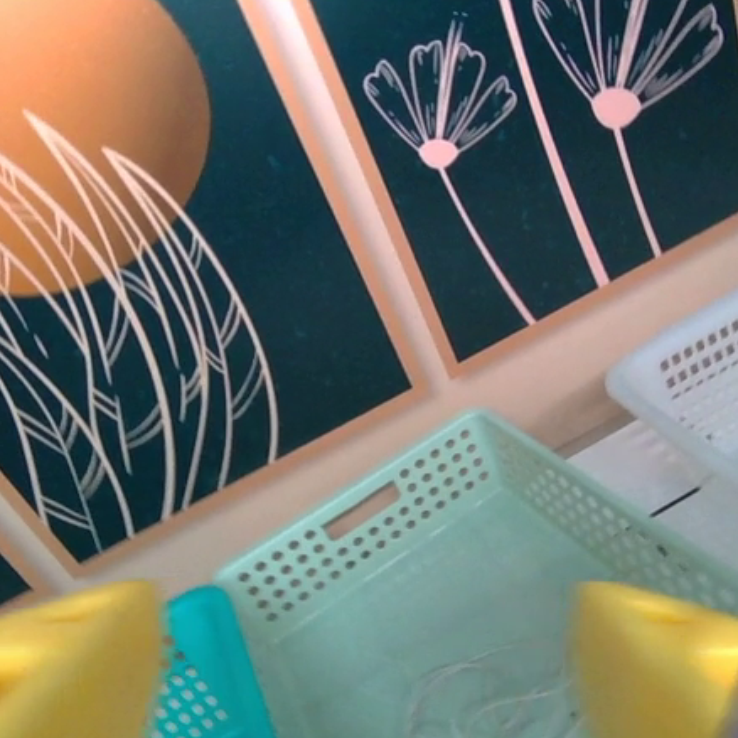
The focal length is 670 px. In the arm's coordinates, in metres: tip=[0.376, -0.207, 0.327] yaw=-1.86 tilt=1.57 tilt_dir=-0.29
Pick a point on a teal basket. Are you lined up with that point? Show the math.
Teal basket: pixel (199, 696)
Where the gripper would land, going straight down: below the image
Offset right in the image ≈ -0.236 m
Offset up in the image ≈ 0.247 m
Image right, in the arm's axes = (cos(yaw), sin(yaw)) = (cos(-1.86), sin(-1.86)) = (-0.285, -0.958)
Image up, in the arm's axes = (-sin(yaw), cos(yaw)) = (0.958, -0.285)
Move = offset right × image right + offset up × image up = -0.236 × (-0.285, -0.958) + 0.247 × (0.958, -0.285) = (0.304, 0.156) m
New position = tip + move = (0.376, -0.207) + (0.304, 0.156) = (0.680, -0.051) m
Distance to move = √(0.304² + 0.156²) = 0.342 m
Lined up (within 0.02 m)? 0.342 ≥ 0.02, so no
